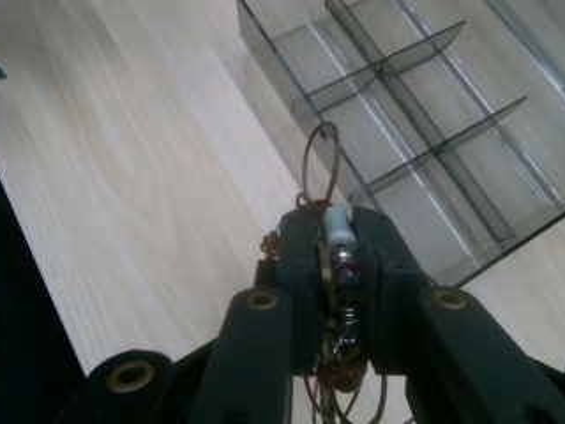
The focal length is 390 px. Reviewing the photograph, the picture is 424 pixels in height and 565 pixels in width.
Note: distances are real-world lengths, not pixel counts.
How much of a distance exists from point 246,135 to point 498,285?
6.49 inches

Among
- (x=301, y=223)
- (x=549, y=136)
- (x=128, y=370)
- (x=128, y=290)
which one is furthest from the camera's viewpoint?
(x=549, y=136)

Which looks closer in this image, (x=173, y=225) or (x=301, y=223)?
(x=301, y=223)

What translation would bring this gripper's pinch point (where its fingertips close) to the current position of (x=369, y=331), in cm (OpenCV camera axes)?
(0.6, 1.9, -3.1)

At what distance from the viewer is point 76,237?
20.7cm

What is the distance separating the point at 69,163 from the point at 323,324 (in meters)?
0.192

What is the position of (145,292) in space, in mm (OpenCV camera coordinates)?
(-70, 41, 200)

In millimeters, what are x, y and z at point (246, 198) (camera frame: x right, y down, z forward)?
(-20, -7, 215)

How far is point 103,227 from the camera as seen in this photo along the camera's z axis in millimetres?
209

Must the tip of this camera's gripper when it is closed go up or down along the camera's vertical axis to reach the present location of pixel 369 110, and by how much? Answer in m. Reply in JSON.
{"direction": "up", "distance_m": 0.068}

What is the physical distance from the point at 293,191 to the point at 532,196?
0.141 m

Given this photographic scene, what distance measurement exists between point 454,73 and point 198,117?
0.164 m

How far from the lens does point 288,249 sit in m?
0.087

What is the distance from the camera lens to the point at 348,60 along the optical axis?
0.242 meters

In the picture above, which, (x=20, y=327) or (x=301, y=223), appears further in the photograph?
(x=20, y=327)

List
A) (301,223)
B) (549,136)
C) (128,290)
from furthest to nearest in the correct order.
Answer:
1. (549,136)
2. (128,290)
3. (301,223)

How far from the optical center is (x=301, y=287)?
7.9 centimetres

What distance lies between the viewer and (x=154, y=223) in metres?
0.210

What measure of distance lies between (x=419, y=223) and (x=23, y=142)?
22.8cm

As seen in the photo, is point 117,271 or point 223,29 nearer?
point 117,271

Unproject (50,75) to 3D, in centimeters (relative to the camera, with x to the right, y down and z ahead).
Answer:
(-13.9, -8.2, 23.3)

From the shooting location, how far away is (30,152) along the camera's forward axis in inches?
8.62

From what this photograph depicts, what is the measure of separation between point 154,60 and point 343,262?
0.206m

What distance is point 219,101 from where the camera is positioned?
0.232m

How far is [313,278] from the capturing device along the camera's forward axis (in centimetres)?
7.9

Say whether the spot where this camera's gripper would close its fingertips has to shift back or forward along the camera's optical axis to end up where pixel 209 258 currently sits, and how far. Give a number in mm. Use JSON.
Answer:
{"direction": "forward", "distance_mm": 93}

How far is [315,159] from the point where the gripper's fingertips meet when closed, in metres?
0.117
